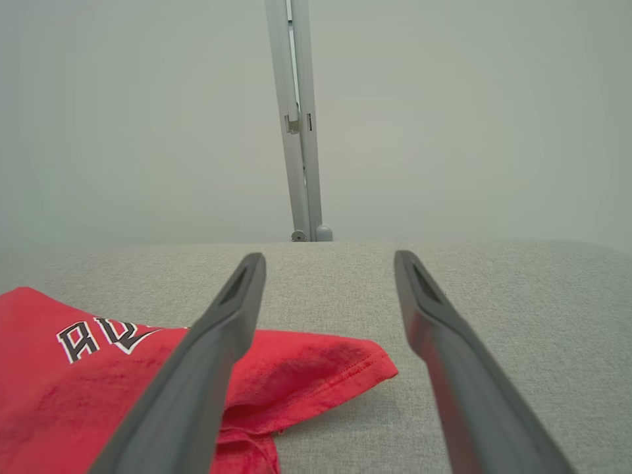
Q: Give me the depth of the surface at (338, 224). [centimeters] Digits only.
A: 78.0
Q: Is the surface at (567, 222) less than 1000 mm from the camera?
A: yes
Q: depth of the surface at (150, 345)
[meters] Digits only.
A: 0.223
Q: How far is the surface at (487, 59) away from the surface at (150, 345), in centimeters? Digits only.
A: 68.8
